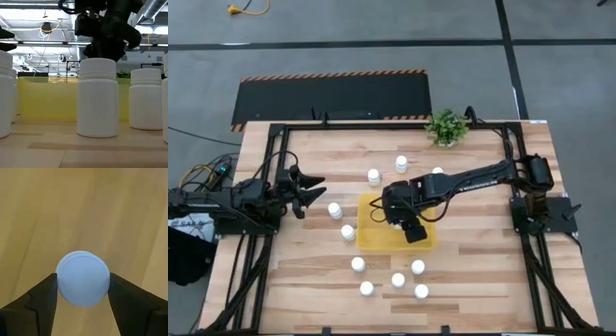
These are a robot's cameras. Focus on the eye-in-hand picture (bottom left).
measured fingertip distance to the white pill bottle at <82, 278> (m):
0.009
